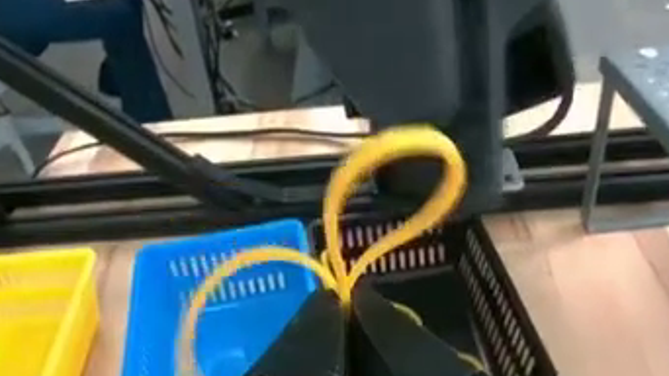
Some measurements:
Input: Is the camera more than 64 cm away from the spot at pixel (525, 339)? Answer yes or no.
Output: no
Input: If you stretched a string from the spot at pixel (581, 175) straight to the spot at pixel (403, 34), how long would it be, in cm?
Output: 44 cm
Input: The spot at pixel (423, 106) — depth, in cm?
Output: 9 cm
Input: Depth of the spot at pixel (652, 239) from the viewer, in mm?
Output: 462 mm
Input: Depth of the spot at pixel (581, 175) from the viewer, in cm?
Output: 50 cm
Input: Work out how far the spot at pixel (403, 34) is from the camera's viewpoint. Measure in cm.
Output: 10 cm
